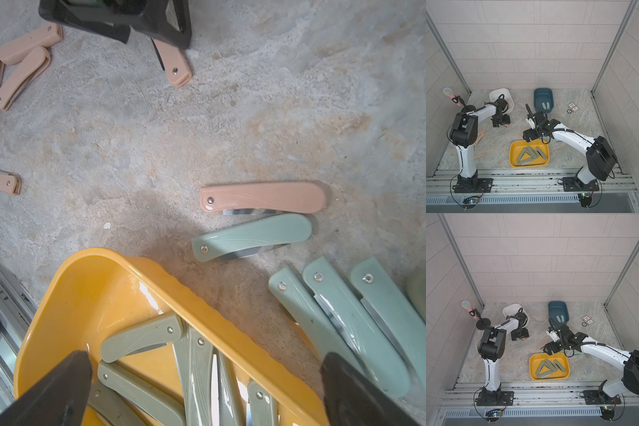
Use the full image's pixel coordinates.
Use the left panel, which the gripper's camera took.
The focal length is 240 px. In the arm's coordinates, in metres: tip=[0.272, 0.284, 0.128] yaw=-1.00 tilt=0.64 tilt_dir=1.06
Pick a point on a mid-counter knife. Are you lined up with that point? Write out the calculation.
Mid-counter knife: at (263, 197)
Where the gripper would land, going straight down: (249, 301)
Error right in the picture: about 0.013 m
Error up in the picture: about 0.080 m
Picture right, in the arm's axes = (cos(yaw), sin(yaw)) = (cos(-1.00), sin(-1.00)) = (0.540, -0.841)
Picture up, in the arm's axes = (-sin(yaw), cos(yaw)) = (0.841, 0.540)
Move = error right * picture right + error up * picture up = 0.013 * (0.540, -0.841) + 0.080 * (0.841, 0.540) = (0.074, 0.032) m
Goal = tip + move = (0.272, 0.284) + (0.074, 0.032) = (0.346, 0.316) m
Length of the move = sqrt(0.074^2 + 0.032^2) = 0.081 m
Lined up (within 0.02 m)? 0.081 >= 0.02, so no
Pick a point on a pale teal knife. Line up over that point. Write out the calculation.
Pale teal knife: at (252, 236)
Where the gripper would land, going straight down: (249, 301)
Error right in the picture: about 0.004 m
Error up in the picture: about 0.049 m
Picture right, in the arm's axes = (cos(yaw), sin(yaw)) = (cos(-1.00), sin(-1.00)) = (0.540, -0.841)
Picture up, in the arm's axes = (-sin(yaw), cos(yaw)) = (0.841, 0.540)
Move = error right * picture right + error up * picture up = 0.004 * (0.540, -0.841) + 0.049 * (0.841, 0.540) = (0.043, 0.023) m
Goal = tip + move = (0.272, 0.284) + (0.043, 0.023) = (0.315, 0.307) m
Length of the move = sqrt(0.043^2 + 0.023^2) = 0.049 m
Already lined up (within 0.02 m)? 0.049 >= 0.02, so no
